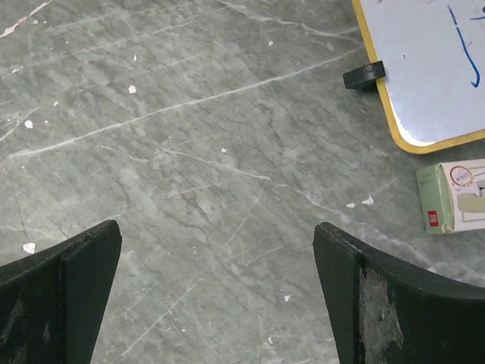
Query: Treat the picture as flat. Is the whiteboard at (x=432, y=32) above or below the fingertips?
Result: In the picture, the whiteboard at (x=432, y=32) is above the fingertips.
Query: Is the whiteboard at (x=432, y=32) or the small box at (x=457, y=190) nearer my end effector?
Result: I'd say the small box.
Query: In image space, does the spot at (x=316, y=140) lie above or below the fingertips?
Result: The spot at (x=316, y=140) appears above the fingertips in the picture.
